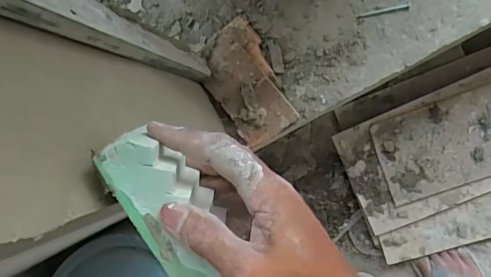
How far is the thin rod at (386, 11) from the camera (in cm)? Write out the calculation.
Opposite edges: (357, 16), (410, 5)
Physical span ≈ 7.8 cm
Span in pixels = √((410 - 357)² + (16 - 5)²) = 54 px
Focal length ≈ 440 px
Depth = focal length × physical span / span in pixels = 440 × 7.8 / 54 = 63.6 cm
